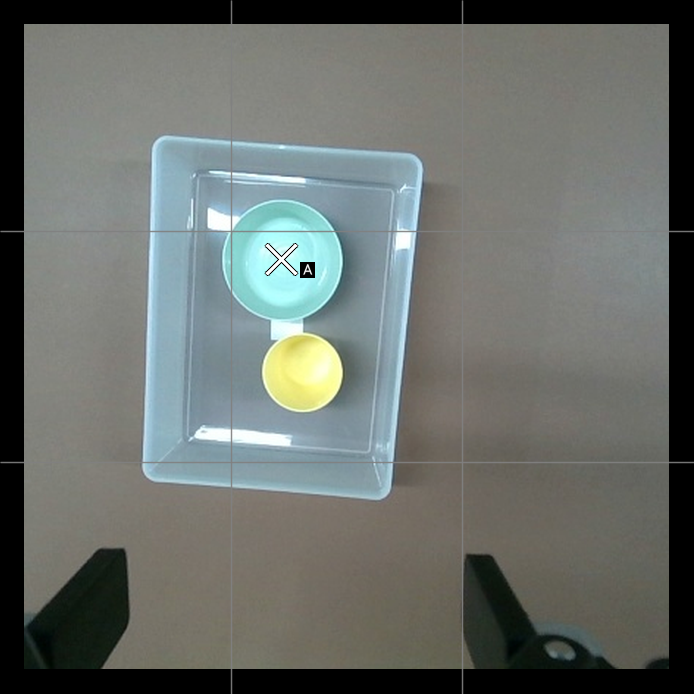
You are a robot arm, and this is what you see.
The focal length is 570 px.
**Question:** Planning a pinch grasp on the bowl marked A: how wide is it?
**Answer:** 0.123m

